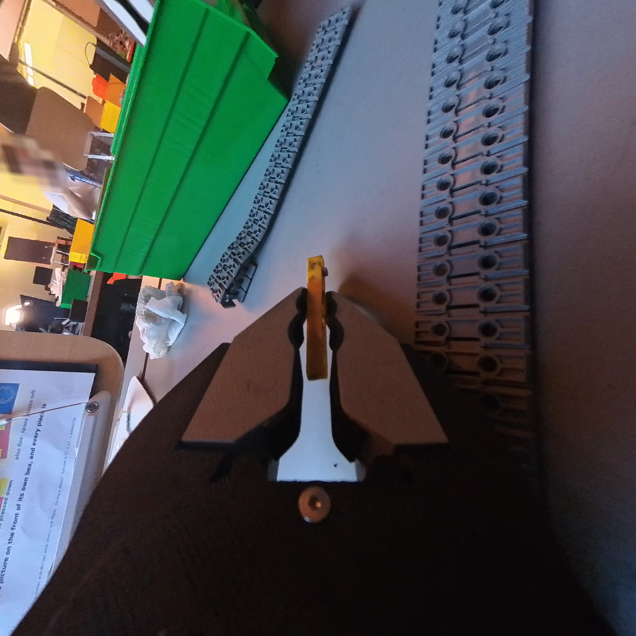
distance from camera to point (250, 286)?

23.2cm.

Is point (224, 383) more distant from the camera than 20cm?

No.

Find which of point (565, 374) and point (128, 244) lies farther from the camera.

Point (128, 244).

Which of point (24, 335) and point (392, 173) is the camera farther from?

Point (24, 335).

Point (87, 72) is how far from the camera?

445.7cm.

